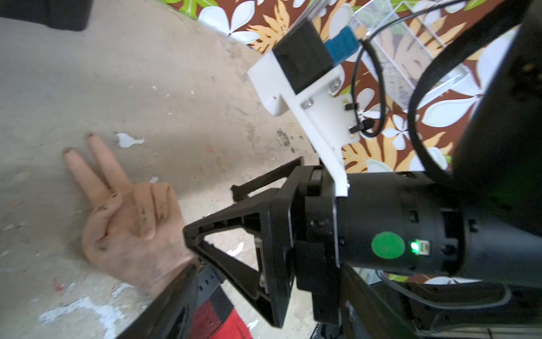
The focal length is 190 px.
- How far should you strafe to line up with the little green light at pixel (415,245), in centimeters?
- 7.4 centimeters right.
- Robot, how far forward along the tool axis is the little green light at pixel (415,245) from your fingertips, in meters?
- Around 0.006 meters.
